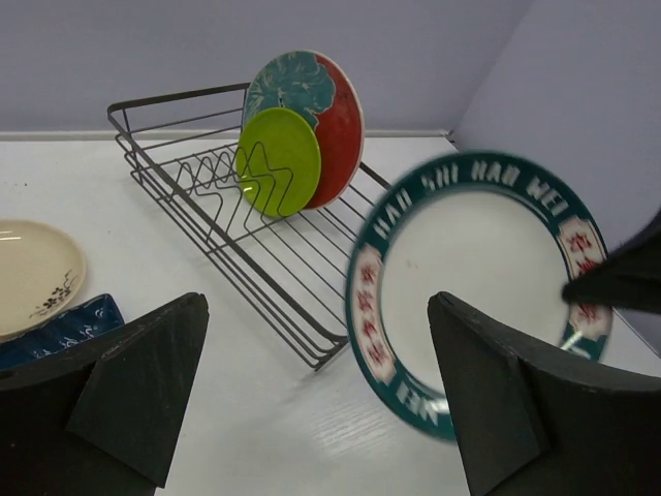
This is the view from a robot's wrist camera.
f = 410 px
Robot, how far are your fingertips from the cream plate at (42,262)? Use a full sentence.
Distance from the claw tips to the cream plate at (42,262) is estimated at 42 cm.
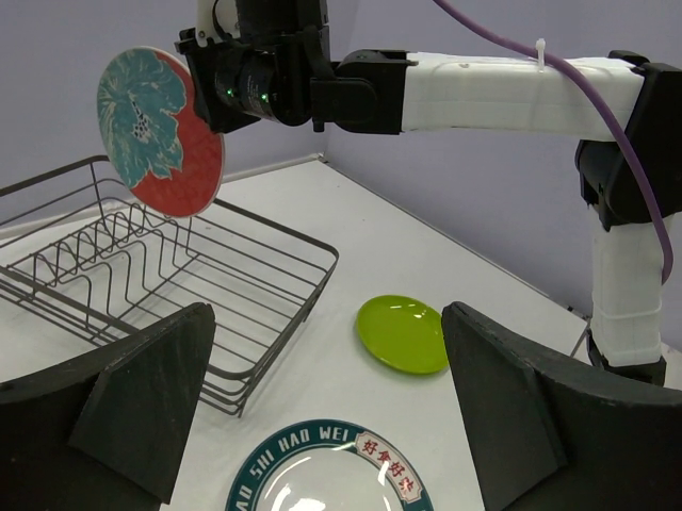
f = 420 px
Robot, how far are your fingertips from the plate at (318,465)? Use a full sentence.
Distance from the claw tips to the plate at (318,465) is estimated at 35 cm.
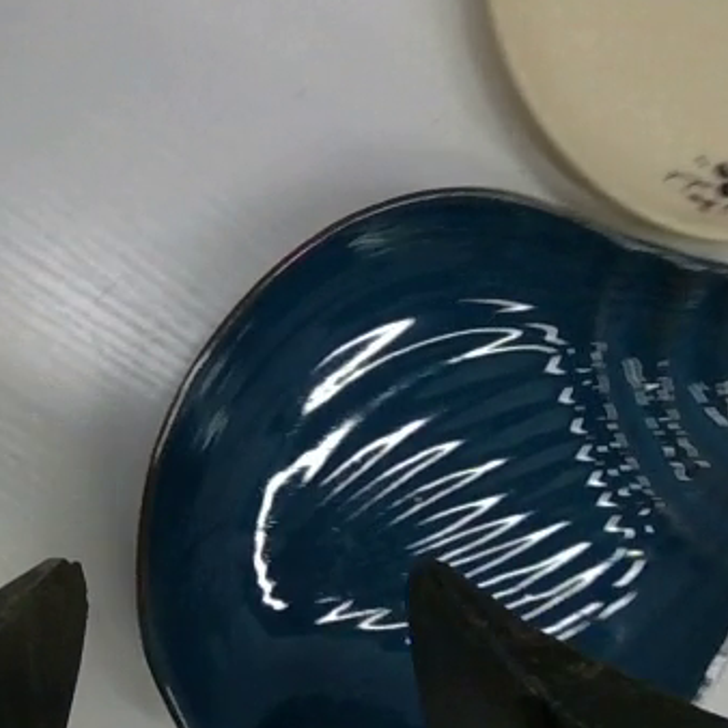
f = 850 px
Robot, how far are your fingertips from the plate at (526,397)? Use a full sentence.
Distance from the claw tips to the plate at (526,397) is estimated at 11 cm.
